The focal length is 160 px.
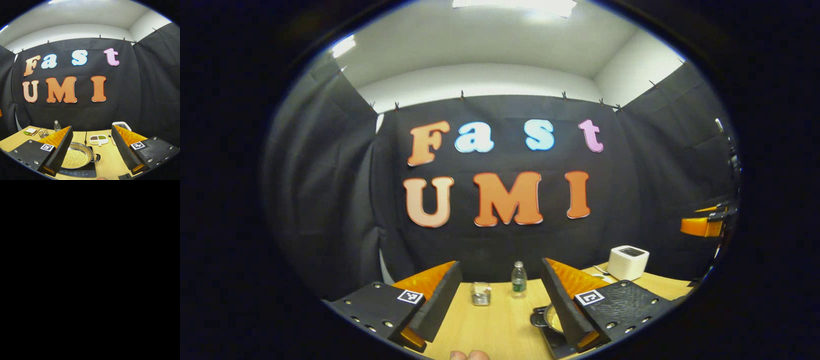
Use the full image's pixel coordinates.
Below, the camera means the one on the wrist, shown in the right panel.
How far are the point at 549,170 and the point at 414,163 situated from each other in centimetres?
80.5

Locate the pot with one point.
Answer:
(550, 316)

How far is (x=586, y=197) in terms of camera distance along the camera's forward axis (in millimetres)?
874

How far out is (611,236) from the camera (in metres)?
0.83

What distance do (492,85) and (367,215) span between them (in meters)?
1.59

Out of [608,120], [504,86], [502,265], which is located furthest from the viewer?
[504,86]

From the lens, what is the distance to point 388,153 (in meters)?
0.86

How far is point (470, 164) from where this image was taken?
0.89 meters

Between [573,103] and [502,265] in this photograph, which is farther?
[573,103]

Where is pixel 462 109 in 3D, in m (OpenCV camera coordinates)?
(-0.252, -0.562, 0.956)

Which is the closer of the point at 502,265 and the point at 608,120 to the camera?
the point at 502,265

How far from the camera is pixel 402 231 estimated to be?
80.7 centimetres

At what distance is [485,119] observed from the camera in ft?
3.11

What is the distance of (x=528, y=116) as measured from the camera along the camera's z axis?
3.146ft

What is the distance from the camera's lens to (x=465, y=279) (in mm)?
786

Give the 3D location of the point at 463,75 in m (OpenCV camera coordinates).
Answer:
(-0.382, -1.266, 1.274)

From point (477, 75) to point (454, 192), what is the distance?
140.0cm

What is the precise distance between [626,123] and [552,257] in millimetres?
1310
